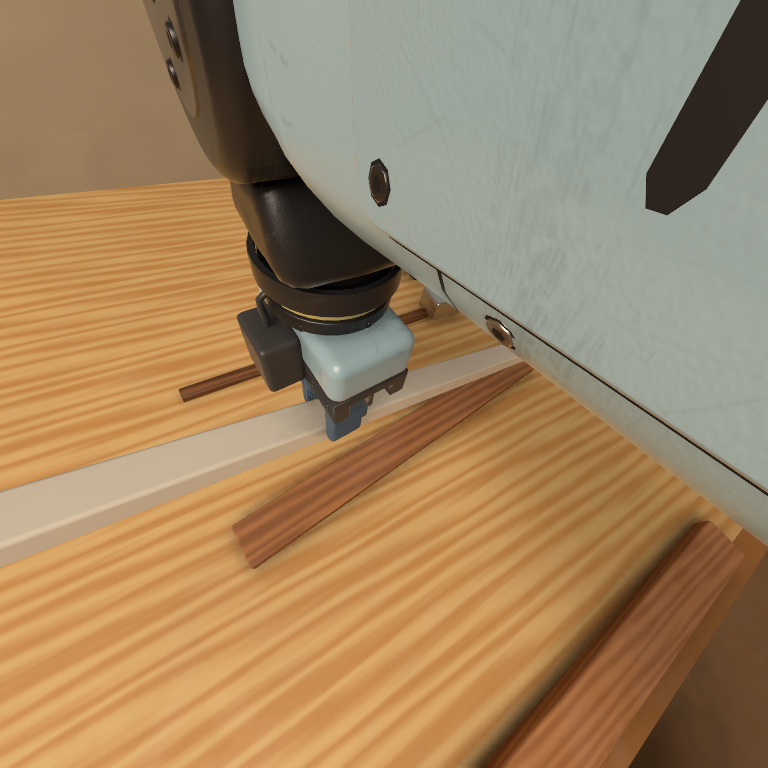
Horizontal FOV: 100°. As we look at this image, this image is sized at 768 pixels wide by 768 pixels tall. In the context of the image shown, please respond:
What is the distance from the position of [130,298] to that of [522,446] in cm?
78.2

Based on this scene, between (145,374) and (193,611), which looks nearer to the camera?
(193,611)

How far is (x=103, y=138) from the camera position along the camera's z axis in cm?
152.9

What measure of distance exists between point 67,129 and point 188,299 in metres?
1.669

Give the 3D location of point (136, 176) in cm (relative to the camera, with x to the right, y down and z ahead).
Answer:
(-132.5, -111.1, 169.8)

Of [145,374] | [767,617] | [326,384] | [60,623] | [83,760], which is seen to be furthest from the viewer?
[767,617]

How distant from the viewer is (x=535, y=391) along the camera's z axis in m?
0.634

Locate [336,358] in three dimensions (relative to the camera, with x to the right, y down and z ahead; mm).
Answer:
(-21, -11, 141)

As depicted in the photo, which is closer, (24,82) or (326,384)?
(326,384)

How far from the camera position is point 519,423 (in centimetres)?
58.5

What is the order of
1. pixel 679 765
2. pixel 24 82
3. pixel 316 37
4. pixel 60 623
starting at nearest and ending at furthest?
1. pixel 316 37
2. pixel 60 623
3. pixel 679 765
4. pixel 24 82

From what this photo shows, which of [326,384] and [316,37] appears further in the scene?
[326,384]

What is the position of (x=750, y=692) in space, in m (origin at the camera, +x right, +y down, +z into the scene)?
(1.235, 1.040, 1.069)

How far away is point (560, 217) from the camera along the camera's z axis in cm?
1.9

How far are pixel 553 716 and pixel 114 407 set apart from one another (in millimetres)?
695

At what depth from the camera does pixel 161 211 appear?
2.522 ft

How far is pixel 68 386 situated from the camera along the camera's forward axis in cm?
49.5

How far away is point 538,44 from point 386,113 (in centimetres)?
1.5

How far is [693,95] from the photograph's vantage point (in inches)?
0.51

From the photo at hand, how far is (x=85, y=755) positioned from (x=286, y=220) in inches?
20.32

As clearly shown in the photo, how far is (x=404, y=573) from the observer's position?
423 millimetres

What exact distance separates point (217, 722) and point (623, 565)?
55.3 cm

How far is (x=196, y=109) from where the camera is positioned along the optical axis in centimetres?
7.6
